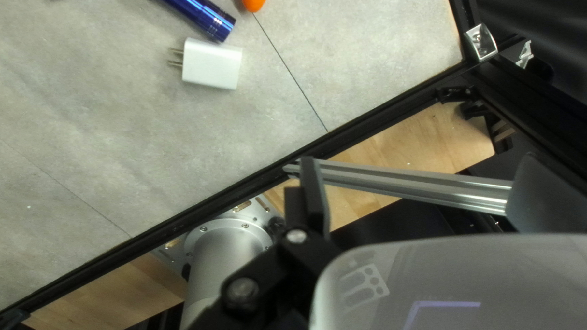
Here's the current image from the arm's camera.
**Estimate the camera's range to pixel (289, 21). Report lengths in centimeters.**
About 33.2 cm

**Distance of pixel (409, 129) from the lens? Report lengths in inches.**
About 16.3 in

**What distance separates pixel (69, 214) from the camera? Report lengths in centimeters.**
About 44.3 cm

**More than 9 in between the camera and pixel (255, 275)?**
No

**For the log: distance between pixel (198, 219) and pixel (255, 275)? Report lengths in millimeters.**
About 384 mm

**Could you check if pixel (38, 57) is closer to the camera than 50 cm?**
Yes

